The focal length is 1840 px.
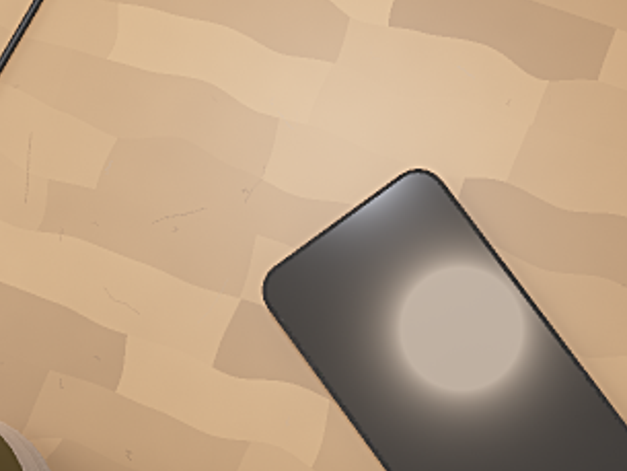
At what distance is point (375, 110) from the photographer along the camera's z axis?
2.214 ft

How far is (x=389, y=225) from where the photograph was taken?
0.658m

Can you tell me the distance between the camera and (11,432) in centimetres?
65.1

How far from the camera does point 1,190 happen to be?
26.97 inches

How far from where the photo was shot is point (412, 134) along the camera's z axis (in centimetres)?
67.1
